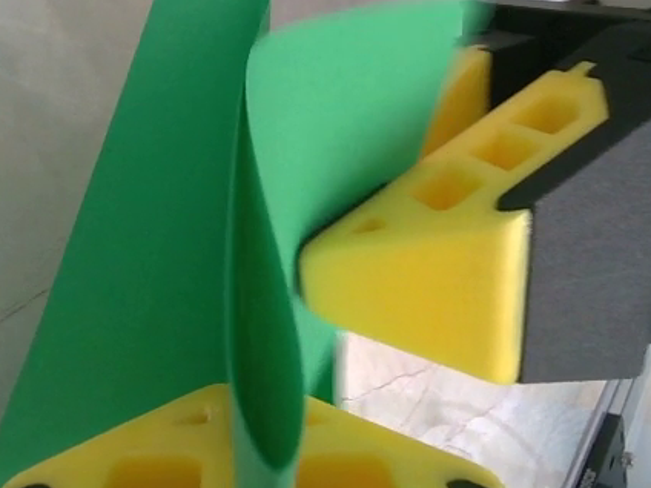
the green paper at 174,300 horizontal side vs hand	Left.
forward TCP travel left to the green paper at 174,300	4 centimeters.
